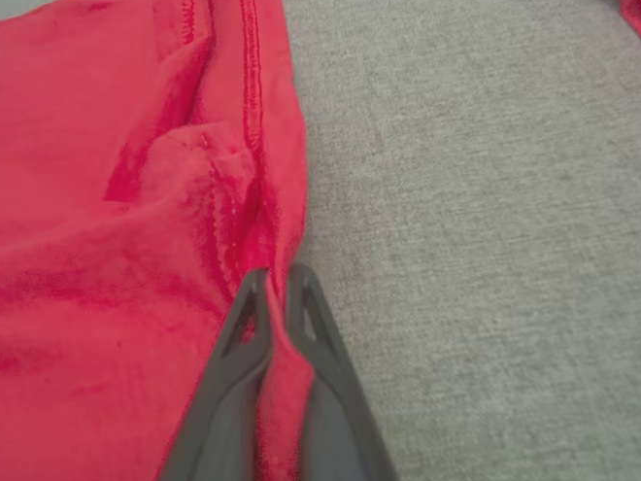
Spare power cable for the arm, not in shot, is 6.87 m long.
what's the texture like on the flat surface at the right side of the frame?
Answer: fine woven, speckled
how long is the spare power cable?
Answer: 6.87 m
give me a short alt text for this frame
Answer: A gripper's dark fingers close around the edge of a piece of red fabric lying on a grey woven surface.
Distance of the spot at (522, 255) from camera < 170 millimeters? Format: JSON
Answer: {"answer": true}
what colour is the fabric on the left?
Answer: It's a bright pinkish red.
